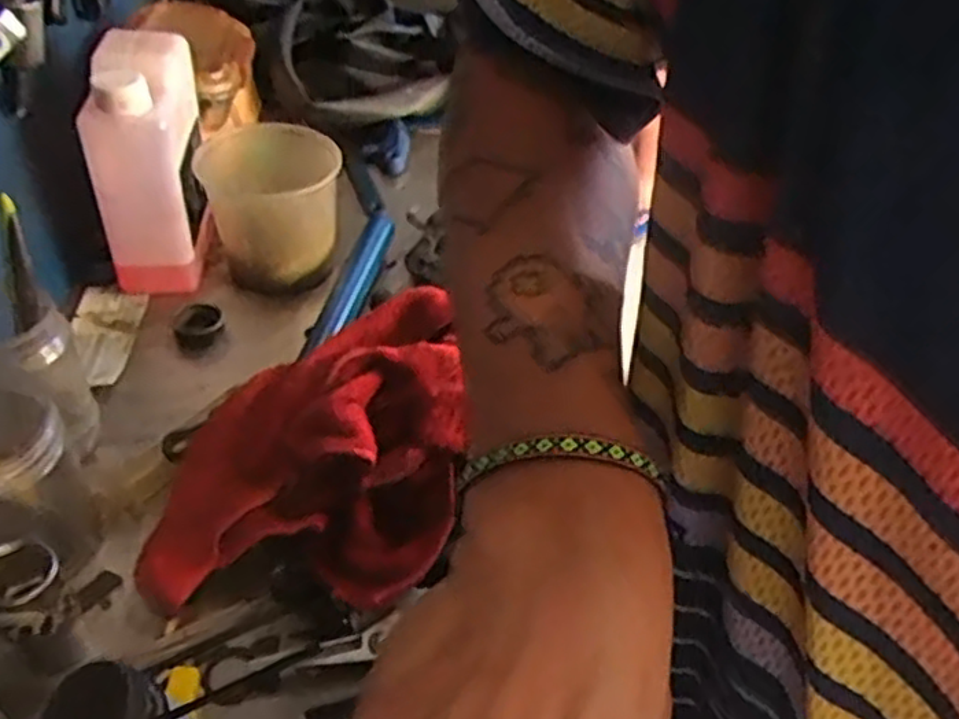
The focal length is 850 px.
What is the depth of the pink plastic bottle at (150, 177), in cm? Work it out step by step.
Edges: (130, 28), (149, 295)
True span ~ 21.3 cm
Span in pixels = sqrt((149 - 130)**2 + (295 - 28)**2) = 268 px
Depth = focal length * true span / span in pixels = 850 * 21.3 / 268 = 67.6 cm
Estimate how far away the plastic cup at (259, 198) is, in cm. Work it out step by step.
Edges: (269, 122), (269, 295)
True span ~ 14.6 cm
Span in pixels = 295 - 122 = 173 px
Depth = focal length * true span / span in pixels = 850 * 14.6 / 173 = 71.7 cm
